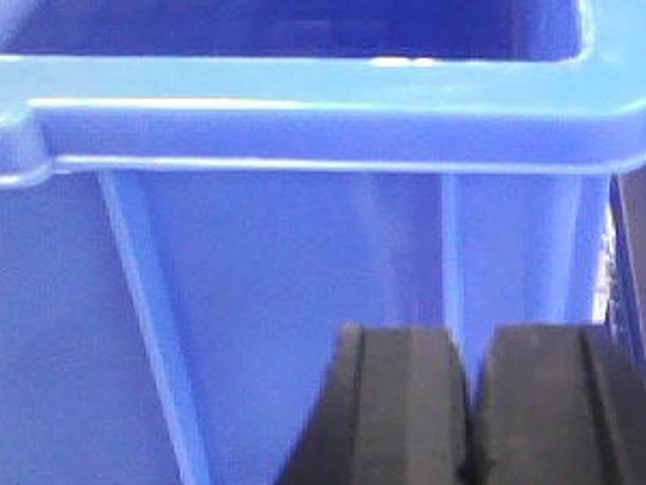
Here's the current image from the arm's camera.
Range to the blue crate at pixel (x=207, y=97)?
A) 20 cm
B) 42 cm
-> A) 20 cm
From where this photo was taken, how far away is pixel (x=142, y=108)?
A) 31 cm
B) 13 cm
C) 49 cm
D) 20 cm
-> D) 20 cm
Which of these two is further from the camera: pixel (x=230, y=320), pixel (x=501, y=183)?
A) pixel (x=230, y=320)
B) pixel (x=501, y=183)
-> A) pixel (x=230, y=320)
Work out how far pixel (x=460, y=258) is from the camera's viewpoint.
A) 49 cm
B) 23 cm
-> B) 23 cm
What's the camera depth reading for pixel (x=447, y=189)?
A) 153 cm
B) 41 cm
C) 79 cm
D) 21 cm
-> D) 21 cm
